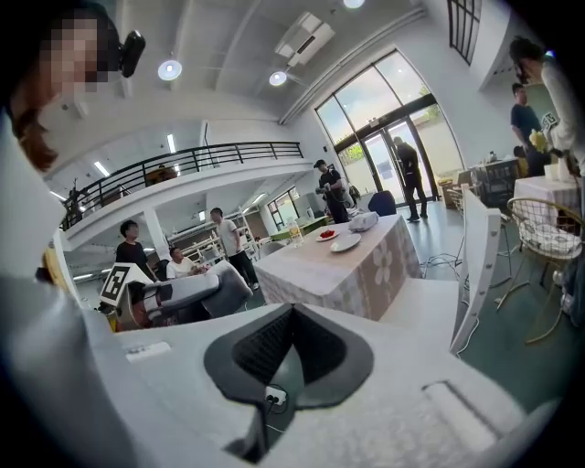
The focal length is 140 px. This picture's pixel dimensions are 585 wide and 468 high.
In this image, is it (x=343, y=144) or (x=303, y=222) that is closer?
(x=303, y=222)

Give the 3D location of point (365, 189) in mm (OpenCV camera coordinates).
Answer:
(2345, -1484, 4175)

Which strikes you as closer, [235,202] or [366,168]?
[366,168]

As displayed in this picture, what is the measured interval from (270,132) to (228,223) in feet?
13.44

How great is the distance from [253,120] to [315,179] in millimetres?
3179

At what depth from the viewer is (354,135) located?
3632 mm

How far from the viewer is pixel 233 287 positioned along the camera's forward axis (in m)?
0.16

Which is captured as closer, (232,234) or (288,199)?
(232,234)

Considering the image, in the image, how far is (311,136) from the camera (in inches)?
174.31

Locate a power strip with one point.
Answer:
(273, 393)

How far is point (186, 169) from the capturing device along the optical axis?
2.80m

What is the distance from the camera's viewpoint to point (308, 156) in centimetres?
488.0

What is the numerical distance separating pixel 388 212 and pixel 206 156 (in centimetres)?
435.1

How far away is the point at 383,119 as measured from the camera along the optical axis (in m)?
2.81

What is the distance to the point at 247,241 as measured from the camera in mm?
3326

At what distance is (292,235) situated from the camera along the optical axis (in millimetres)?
845

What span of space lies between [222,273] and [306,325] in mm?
133

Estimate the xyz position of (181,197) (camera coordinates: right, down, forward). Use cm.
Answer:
(-259.1, -83.7, 259.5)
